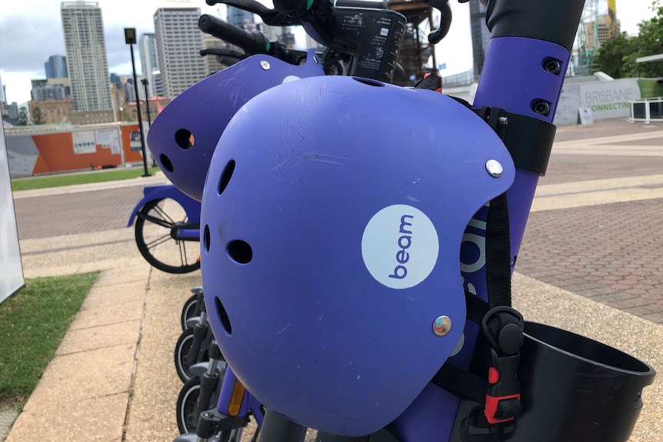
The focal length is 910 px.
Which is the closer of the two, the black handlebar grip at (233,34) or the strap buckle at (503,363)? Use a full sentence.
For the black handlebar grip at (233,34) versus the strap buckle at (503,363), closer to the camera is the strap buckle.
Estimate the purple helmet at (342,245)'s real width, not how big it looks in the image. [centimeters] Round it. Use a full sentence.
The purple helmet at (342,245) measures 20 cm across.
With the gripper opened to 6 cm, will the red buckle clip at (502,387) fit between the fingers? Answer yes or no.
yes
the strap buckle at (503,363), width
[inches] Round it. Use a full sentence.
Measured across, the strap buckle at (503,363) comes to 1 in.
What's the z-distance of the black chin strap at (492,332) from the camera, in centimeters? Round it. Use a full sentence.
Along the camera's viewing axis, the black chin strap at (492,332) is 72 cm out.
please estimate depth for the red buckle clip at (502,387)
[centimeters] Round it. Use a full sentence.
From where the picture was taken, the red buckle clip at (502,387) is about 72 cm away.
